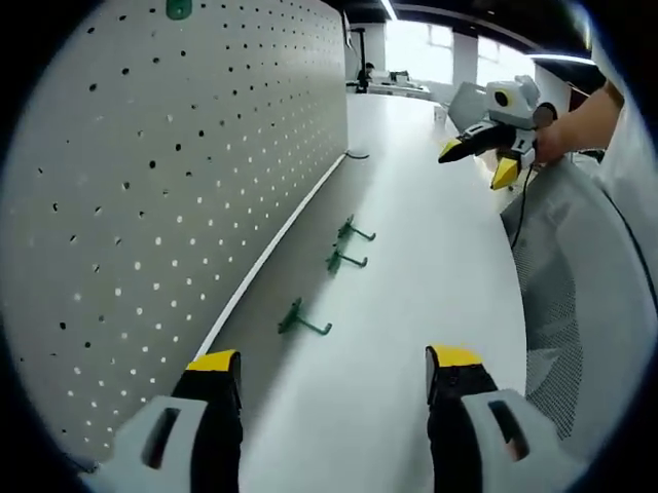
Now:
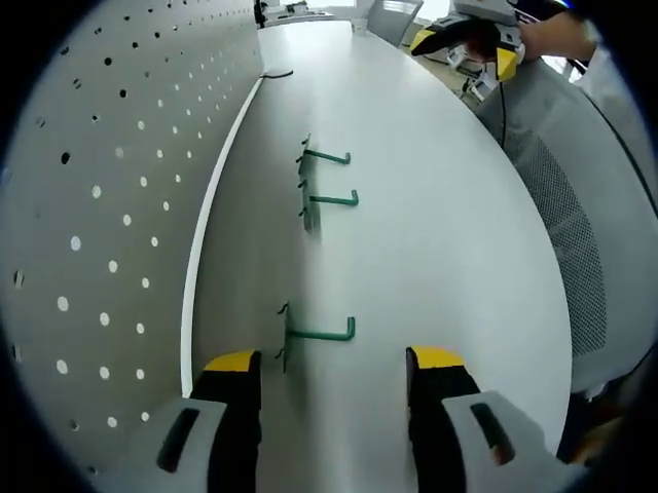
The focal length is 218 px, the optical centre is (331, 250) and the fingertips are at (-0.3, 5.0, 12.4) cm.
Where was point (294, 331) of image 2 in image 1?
[296, 315]
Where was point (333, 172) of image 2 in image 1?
[359, 243]
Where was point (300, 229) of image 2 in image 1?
[324, 268]
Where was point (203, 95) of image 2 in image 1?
[284, 158]
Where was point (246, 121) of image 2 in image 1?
[316, 196]
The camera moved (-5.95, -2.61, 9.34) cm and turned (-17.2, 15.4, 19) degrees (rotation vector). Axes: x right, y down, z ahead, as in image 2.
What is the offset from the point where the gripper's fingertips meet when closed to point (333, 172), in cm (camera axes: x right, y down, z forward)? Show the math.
In image 1: (359, 243)
Lens distortion: small
Corrected for the turn = (359, 243) rotated by (17.2, -15.4, -19) degrees = (285, 176)
Parallax in x = 285 − 333 = -48 px
Pixels from centre = 285 − 331 = -46 px
Depth = (focal length × move right − pixels from centre × move ahead) ÷ parallax = (218 × (-5.95) − (-46) × 9.34) ÷ (-48) = (-1297.1 − (-429.64)) ÷ (-48) = -867.46 ÷ (-48) = 18.1 cm
Right of the camera ≈ 0.2 cm
Down from the camera ≈ -6.9 cm
From the fingertips = (right, down, depth) − fingertips = (0.2, -6.9, 18.1) − (-0.3, 5.0, 12.4) = (0.5, -11.9, 5.7) cm
Between the fingers? no
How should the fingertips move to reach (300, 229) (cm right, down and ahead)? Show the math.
In image 1: (324, 268)
Lens distortion: small
Corrected for the turn = (324, 268) rotated by (17.2, -15.4, -19) degrees = (259, 214)
Parallax in x = 259 − 300 = -41 px
Pixels from centre = 259 − 331 = -72 px
Depth = (focal length × move right − pixels from centre × move ahead) ÷ parallax = (218 × (-5.95) − (-72) × 9.34) ÷ (-41) = (-1297.1 − (-672.48)) ÷ (-41) = -624.62 ÷ (-41) = 15.2 cm
Right of the camera = (x − centre x) × depth ÷ focal length = (300 − 331) × 15.2 ÷ 218 = -2.2 cm
Down from the camera = (y − centre y) × depth ÷ focal length = (229 − 250) × 15.2 ÷ 218 = -1.5 cm
From the fingertips = (right, down, depth) − fingertips = (-2.2, -1.5, 15.2) − (-0.3, 5.0, 12.4) = (-1.9, -6.5, 2.8) cm
Between the fingers? no
